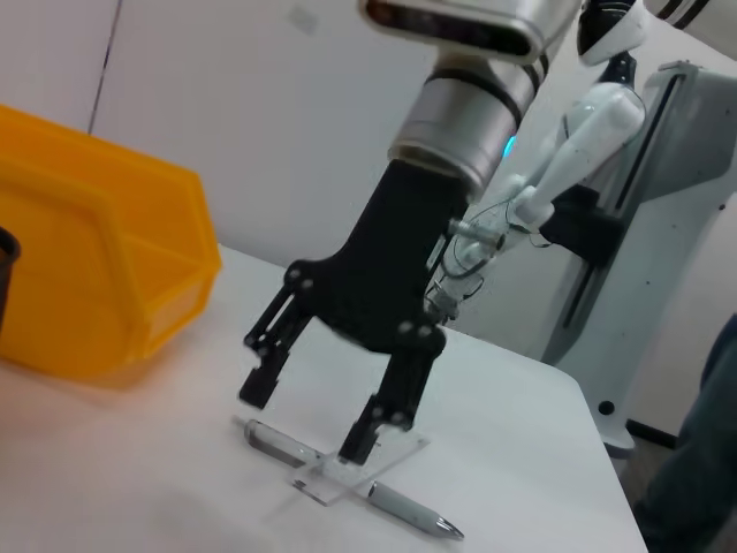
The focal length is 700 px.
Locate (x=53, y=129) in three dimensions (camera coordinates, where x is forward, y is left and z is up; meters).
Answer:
(0.495, 0.215, 0.105)

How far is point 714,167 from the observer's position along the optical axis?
1.848 meters

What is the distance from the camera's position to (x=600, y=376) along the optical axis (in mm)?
2021

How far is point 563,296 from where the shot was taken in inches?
81.13

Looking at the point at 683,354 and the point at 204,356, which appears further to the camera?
the point at 683,354

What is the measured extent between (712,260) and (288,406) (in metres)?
2.452

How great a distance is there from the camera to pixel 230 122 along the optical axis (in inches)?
30.96

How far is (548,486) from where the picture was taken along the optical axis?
0.491 meters

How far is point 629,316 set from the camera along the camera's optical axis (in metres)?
1.971

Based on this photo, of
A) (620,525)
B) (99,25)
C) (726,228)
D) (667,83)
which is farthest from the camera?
(726,228)

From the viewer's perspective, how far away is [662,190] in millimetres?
1892

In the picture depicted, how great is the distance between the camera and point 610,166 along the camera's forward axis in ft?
6.515

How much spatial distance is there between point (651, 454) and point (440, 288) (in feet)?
3.941

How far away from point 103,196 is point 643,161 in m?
1.806

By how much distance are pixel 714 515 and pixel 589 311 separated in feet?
2.323

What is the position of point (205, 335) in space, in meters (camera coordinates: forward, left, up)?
(0.543, 0.120, -0.044)

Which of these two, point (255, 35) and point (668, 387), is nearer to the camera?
point (255, 35)
